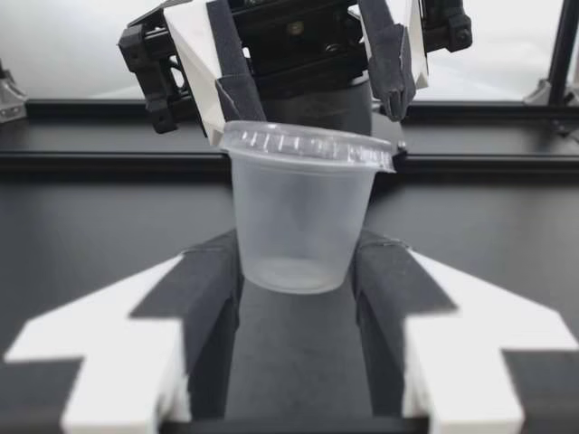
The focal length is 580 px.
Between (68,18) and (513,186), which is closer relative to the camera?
(513,186)

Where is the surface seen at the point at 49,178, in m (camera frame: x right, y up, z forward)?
(-0.274, 0.038, 0.612)

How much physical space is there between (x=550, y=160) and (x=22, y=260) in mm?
511

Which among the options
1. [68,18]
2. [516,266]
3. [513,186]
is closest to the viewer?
[516,266]

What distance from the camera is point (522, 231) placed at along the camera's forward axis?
507mm

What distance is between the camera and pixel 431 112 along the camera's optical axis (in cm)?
74.3

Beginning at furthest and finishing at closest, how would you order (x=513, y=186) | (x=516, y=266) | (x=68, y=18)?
(x=68, y=18), (x=513, y=186), (x=516, y=266)

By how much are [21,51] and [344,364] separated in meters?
0.715

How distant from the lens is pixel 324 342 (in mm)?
392

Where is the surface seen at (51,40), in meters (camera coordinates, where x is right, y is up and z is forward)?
(-0.369, 0.251, 0.829)

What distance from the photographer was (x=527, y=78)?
81.7 cm

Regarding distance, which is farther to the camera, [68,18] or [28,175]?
[68,18]

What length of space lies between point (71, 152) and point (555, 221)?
19.70 inches

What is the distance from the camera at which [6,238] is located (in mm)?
513

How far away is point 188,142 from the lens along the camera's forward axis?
0.684 metres

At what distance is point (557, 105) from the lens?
29.11 inches

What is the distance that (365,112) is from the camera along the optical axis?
23.20 inches

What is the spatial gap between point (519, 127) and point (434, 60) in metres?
0.231

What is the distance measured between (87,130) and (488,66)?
0.562m

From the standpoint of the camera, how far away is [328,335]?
39.7cm

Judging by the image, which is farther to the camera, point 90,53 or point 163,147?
point 90,53

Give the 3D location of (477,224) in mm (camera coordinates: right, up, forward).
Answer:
(152, -10, 517)

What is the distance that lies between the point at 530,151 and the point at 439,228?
0.682 ft
